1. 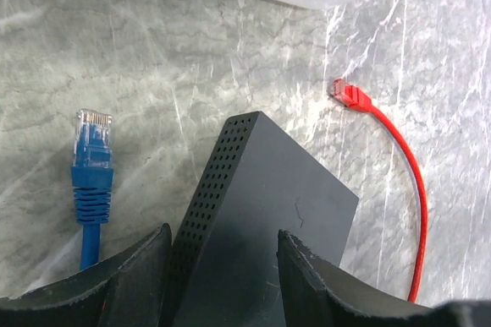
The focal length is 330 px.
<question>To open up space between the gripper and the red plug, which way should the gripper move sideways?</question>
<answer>left</answer>
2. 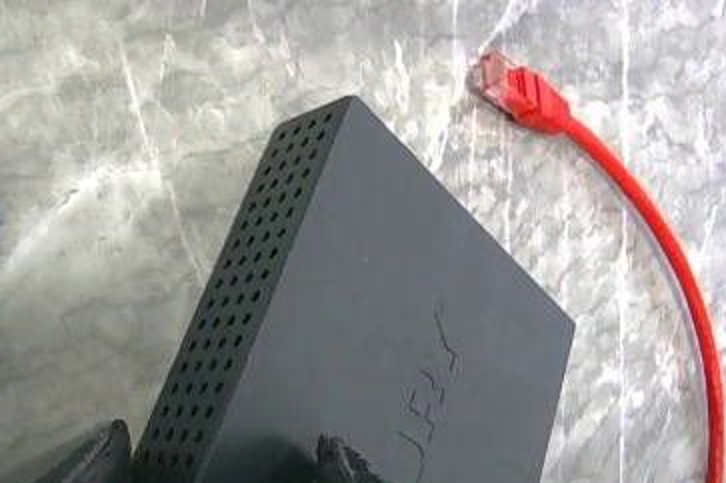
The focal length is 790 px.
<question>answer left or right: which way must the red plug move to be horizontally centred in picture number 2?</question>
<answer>left</answer>
